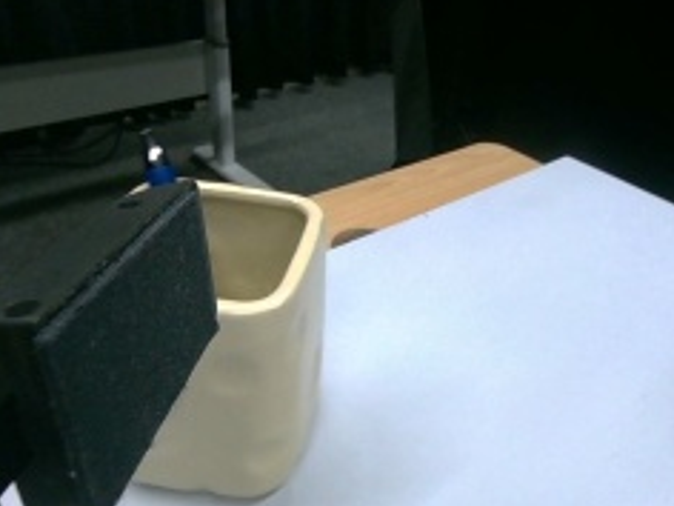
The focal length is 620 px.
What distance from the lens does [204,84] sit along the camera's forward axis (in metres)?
1.805

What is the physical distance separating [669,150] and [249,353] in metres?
0.971

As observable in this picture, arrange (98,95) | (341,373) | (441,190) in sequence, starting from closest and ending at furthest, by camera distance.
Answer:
(341,373)
(441,190)
(98,95)

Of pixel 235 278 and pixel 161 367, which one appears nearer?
pixel 161 367

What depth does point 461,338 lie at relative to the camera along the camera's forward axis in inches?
14.29

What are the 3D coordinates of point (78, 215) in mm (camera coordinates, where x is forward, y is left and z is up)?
(1715, 653, 97)

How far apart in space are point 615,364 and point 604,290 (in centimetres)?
7.6

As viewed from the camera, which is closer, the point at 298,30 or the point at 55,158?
the point at 55,158

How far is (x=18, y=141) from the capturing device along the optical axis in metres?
1.975

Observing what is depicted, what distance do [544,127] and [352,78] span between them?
1.600m

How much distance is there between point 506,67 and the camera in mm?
1323

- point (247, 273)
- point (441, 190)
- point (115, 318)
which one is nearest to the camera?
point (115, 318)

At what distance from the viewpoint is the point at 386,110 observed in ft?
7.961

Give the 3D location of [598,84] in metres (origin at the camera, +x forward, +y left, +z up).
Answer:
(1.084, -0.483, 0.313)

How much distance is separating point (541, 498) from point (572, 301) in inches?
6.29

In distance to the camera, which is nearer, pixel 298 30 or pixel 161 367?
pixel 161 367

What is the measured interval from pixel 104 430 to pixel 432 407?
262mm

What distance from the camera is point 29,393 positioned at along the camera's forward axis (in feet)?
0.219

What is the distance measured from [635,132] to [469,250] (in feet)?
2.478

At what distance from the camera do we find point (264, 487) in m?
0.264

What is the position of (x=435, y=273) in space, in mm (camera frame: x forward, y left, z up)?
(419, -68, -14)

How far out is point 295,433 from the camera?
0.259 metres

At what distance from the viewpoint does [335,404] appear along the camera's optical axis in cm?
32.0
